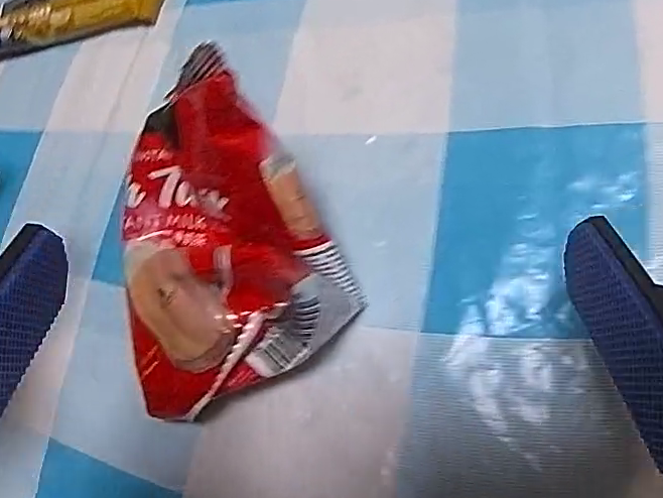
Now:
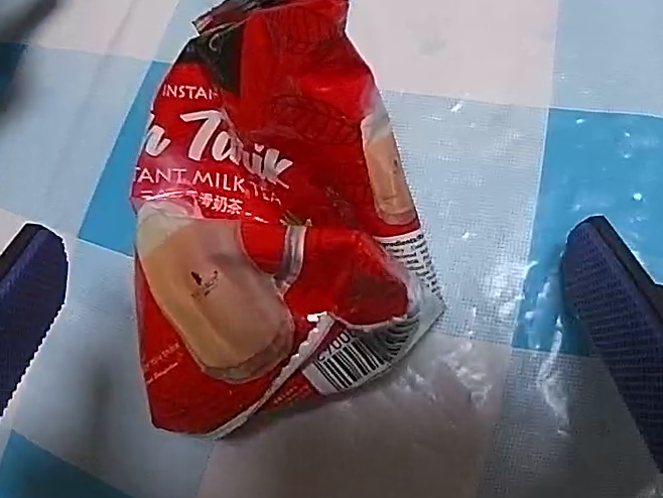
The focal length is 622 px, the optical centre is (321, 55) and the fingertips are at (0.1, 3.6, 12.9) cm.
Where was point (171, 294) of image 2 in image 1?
[147, 308]
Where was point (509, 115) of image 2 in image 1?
[414, 142]
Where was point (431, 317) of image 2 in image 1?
[348, 311]
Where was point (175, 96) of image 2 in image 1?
[144, 159]
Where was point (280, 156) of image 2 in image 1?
[219, 196]
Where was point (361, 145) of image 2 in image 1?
[264, 181]
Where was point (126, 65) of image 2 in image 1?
[120, 138]
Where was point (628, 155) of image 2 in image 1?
[517, 163]
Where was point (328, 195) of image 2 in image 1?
[255, 221]
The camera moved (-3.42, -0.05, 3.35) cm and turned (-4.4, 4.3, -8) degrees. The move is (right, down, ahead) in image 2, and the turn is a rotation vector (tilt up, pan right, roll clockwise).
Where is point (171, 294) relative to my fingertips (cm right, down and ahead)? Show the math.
Same point in image 1: (147, 308)
Lens distortion: too large to triangulate
Depth ≈ 11.0 cm
Right of the camera ≈ -2.9 cm
Down from the camera ≈ 4.6 cm
Offset = (right, down, depth) − fingertips = (-2.9, 4.6, 11.0) − (0.1, 3.6, 12.9) = (-3.0, 1.0, -1.9) cm
Is that point where the fingertips would close? maybe
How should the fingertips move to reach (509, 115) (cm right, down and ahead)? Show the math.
Same point in image 1: (414, 142)
Lens distortion: small
Corrected for the turn = (414, 142) rotated by (4.4, -4.3, 8) degrees = (357, 102)
Parallax in x = 357 − 509 = -152 px
Pixels from centre = 357 − 321 = 36 px
Depth = (focal length × move right − pixels from centre × move ahead) / parallax = (622 × (-3.42) − 36 × 3.35) / (-152) = (-2127.24 − 120.6) / (-152) = -2247.84 / (-152) = 14.8 cm
Right of the camera = (x − centre x) × depth / focal length = (509 − 321) × 14.8 / 622 = 4.5 cm
Down from the camera = (y − centre y) × depth / focal length = (115 − 55) × 14.8 / 622 = 1.4 cm
Offset = (right, down, depth) − fingertips = (4.5, 1.4, 14.8) − (0.1, 3.6, 12.9) = (4.4, -2.2, 1.9) cm
Is that point where the fingertips would close? no
